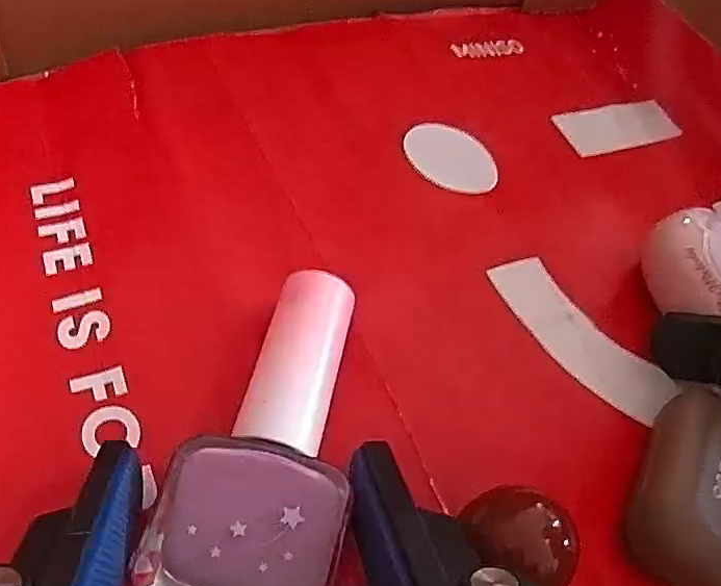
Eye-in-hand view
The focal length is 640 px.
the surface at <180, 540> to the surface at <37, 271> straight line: 8 cm.
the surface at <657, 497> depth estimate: 13 cm.
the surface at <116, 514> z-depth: 9 cm.
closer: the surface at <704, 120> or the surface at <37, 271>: The surface at <37, 271>.
